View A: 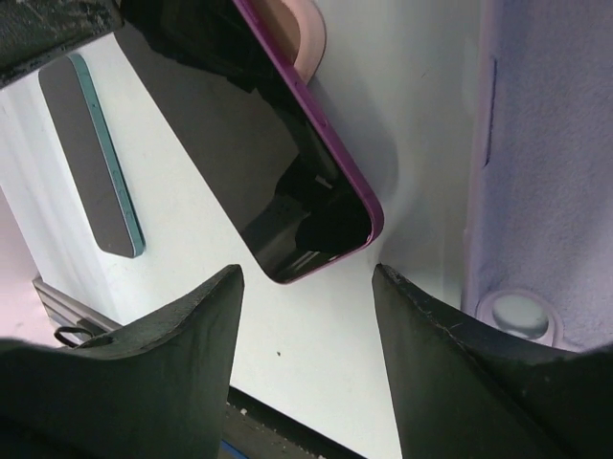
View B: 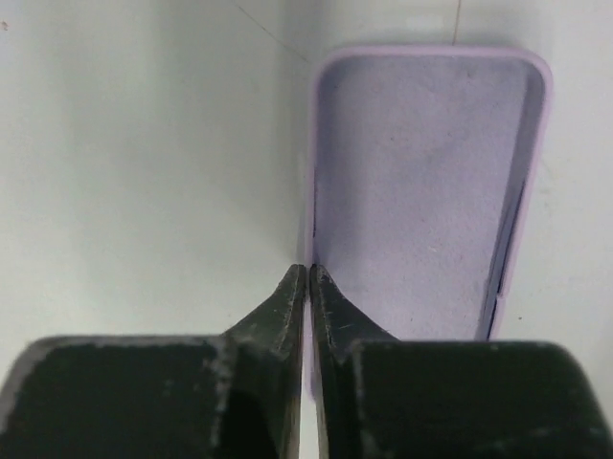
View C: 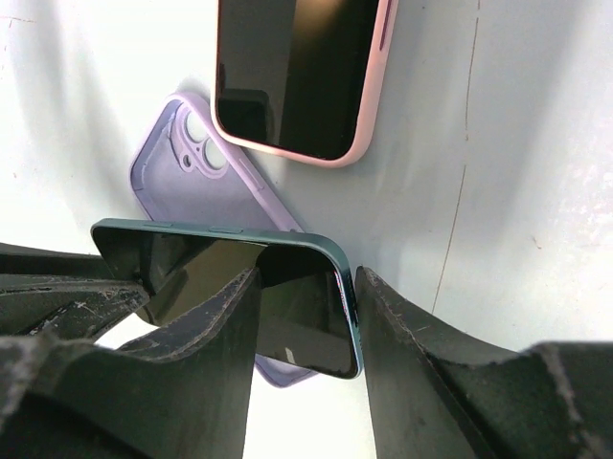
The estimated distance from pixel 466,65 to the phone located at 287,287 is 10.0 cm.
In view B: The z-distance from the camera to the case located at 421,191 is 14.0 cm.
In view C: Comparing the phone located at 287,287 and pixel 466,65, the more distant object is the phone located at 287,287.
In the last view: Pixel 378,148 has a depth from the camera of 14.4 cm.
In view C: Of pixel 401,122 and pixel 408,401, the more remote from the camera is pixel 401,122.
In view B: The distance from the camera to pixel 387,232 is 14.7 cm.
